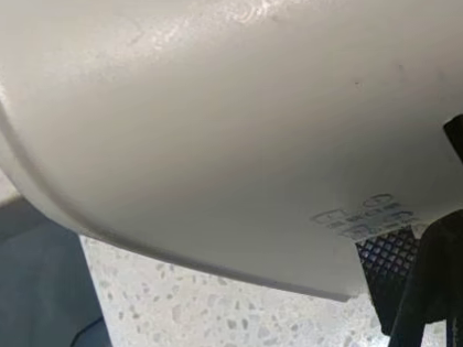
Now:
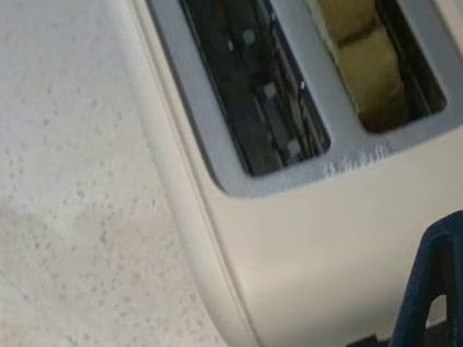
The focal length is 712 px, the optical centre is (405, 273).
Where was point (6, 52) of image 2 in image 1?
out of view
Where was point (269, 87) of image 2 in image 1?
out of view
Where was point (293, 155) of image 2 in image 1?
out of view
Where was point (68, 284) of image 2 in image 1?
hidden
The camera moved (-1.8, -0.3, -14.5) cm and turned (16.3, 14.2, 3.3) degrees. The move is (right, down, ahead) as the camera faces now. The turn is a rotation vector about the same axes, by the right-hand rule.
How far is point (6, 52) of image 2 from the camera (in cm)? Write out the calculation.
Same point in image 1: out of view, so can't triangulate
Estimated depth ≈ 42.5 cm
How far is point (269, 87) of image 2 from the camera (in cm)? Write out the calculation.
Same point in image 1: out of view, so can't triangulate
Estimated depth ≈ 24.7 cm
